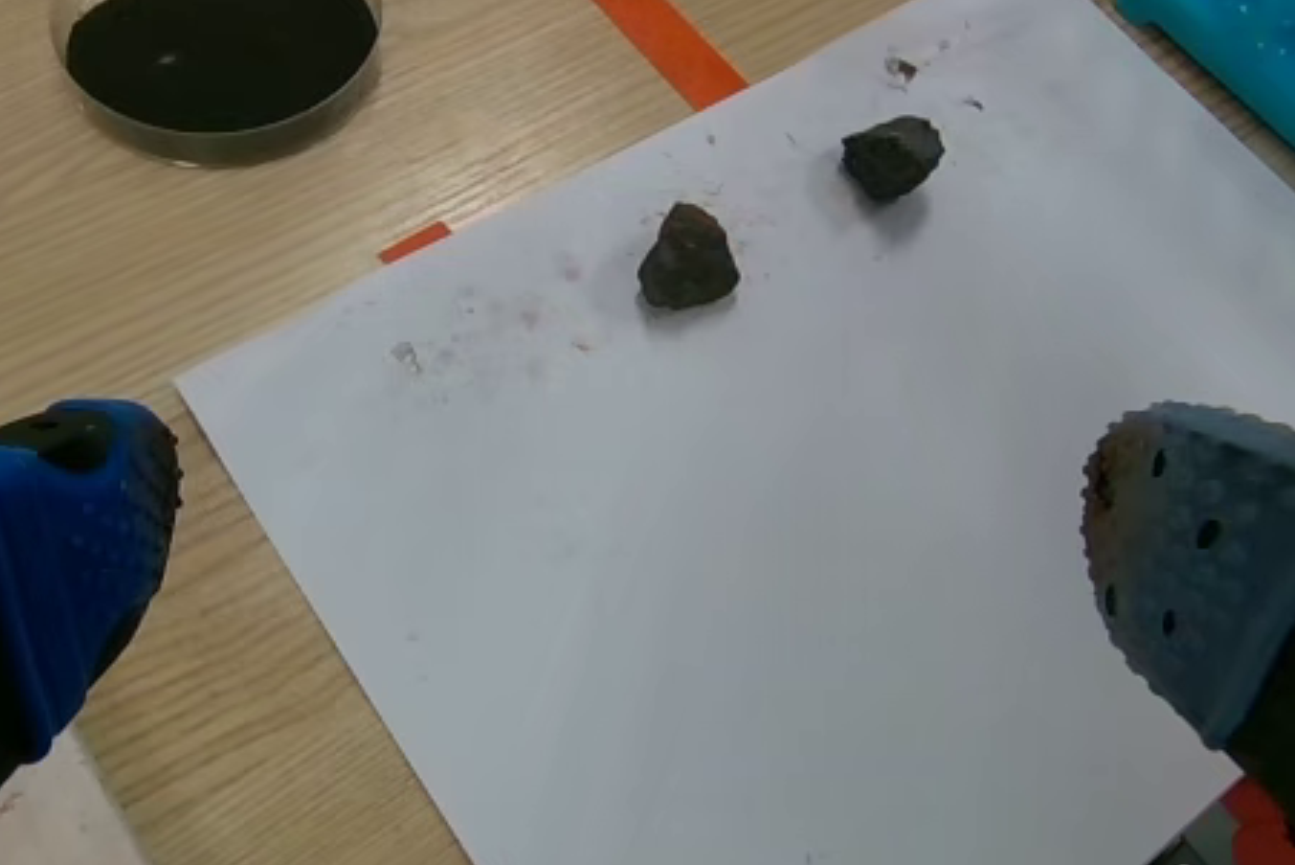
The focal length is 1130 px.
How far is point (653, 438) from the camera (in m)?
0.268
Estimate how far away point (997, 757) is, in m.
0.241
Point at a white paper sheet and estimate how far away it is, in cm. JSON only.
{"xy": [707, 604], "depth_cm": 25.1}
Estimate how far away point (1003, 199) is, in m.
0.310
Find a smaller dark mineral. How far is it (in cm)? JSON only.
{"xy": [687, 268], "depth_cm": 27.4}
